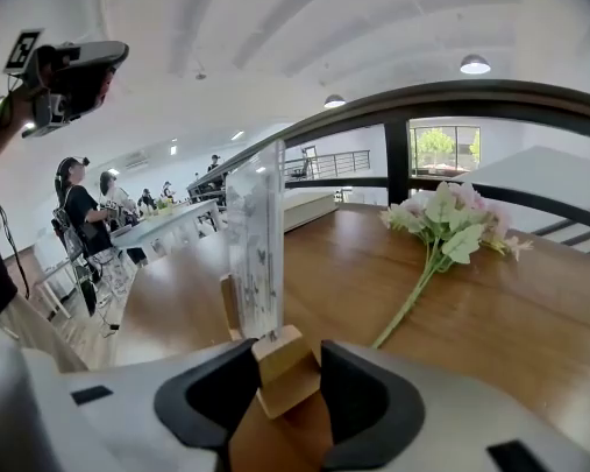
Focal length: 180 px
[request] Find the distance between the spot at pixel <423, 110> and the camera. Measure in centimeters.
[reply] 29.7 centimeters
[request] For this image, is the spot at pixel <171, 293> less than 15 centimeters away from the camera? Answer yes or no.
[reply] no
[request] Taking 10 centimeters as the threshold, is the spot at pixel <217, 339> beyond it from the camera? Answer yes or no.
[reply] yes
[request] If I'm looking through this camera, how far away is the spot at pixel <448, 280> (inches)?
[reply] 6.0 inches
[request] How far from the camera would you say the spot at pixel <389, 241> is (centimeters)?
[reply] 26.0 centimeters
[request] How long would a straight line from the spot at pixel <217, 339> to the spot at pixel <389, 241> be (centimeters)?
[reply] 27.4 centimeters
